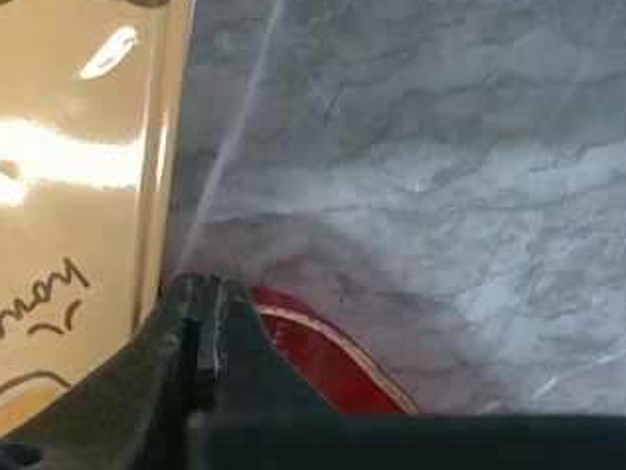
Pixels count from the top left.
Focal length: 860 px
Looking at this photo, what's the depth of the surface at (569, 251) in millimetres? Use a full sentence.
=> Looking through the camera, the surface at (569, 251) is about 198 mm away.
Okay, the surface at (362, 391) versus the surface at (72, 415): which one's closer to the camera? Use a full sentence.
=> Looking at the surface at (362, 391) and the surface at (72, 415), what sits nearer the lens is the surface at (72, 415).
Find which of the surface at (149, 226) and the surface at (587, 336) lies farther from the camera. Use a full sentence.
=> Between the surface at (587, 336) and the surface at (149, 226), the one that lies farther from the camera is the surface at (587, 336).
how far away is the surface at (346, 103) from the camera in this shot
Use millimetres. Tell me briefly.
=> The depth of the surface at (346, 103) is 180 mm.
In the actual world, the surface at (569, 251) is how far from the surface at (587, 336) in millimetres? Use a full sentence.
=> Going straight from the surface at (569, 251) to the surface at (587, 336) covers 23 mm.
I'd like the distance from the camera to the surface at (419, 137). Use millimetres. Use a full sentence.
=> The estimated depth of the surface at (419, 137) from the camera is 184 mm.
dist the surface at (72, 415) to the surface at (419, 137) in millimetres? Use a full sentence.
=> distance from the surface at (72, 415) to the surface at (419, 137) is roughly 115 mm
